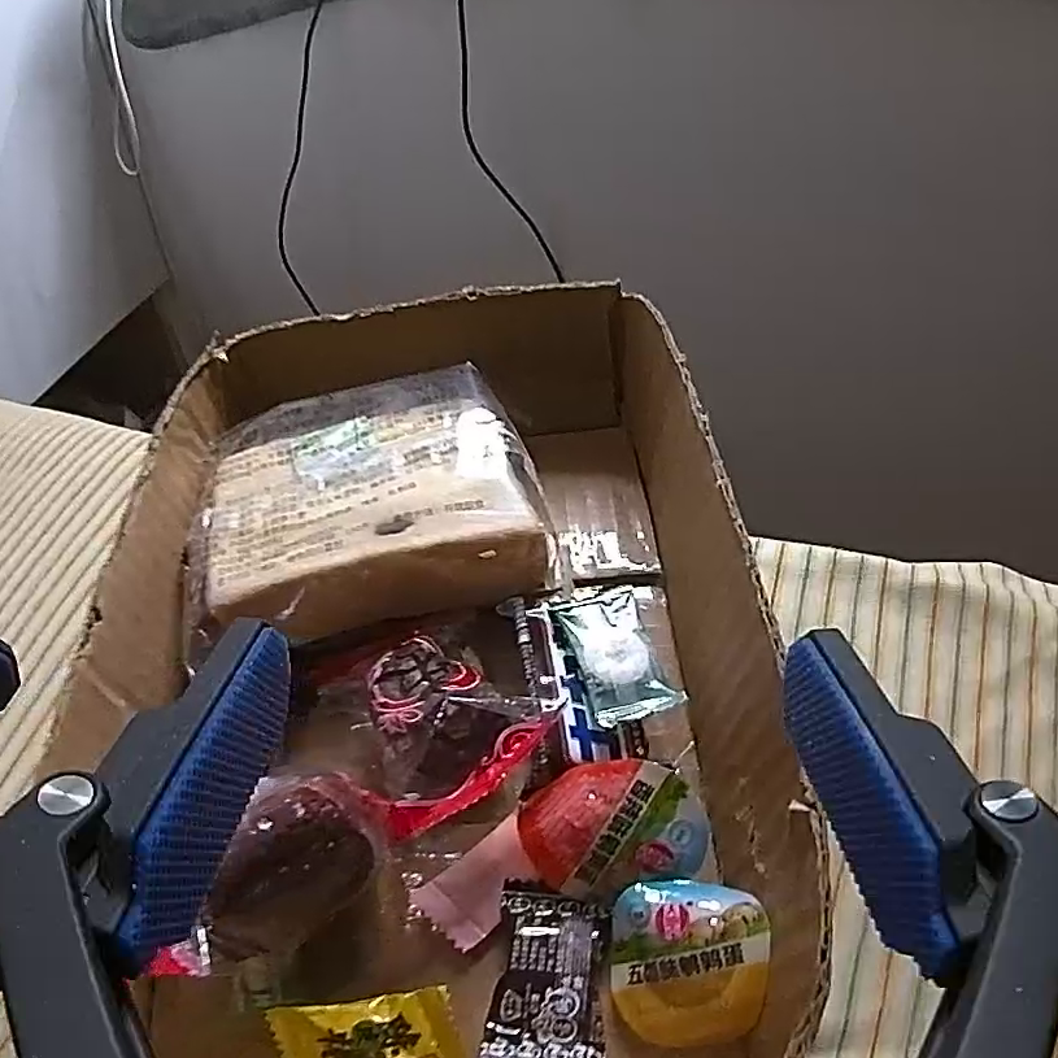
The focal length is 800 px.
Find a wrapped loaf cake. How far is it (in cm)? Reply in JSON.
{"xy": [370, 517], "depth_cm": 23.2}
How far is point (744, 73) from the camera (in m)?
0.447
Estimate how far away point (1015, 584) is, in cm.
23.9
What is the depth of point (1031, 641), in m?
0.217
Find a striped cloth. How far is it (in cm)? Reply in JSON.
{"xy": [1045, 686], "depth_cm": 20.6}
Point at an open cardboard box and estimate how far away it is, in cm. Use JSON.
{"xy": [714, 504], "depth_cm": 21.3}
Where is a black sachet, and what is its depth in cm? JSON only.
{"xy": [545, 991], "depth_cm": 15.1}
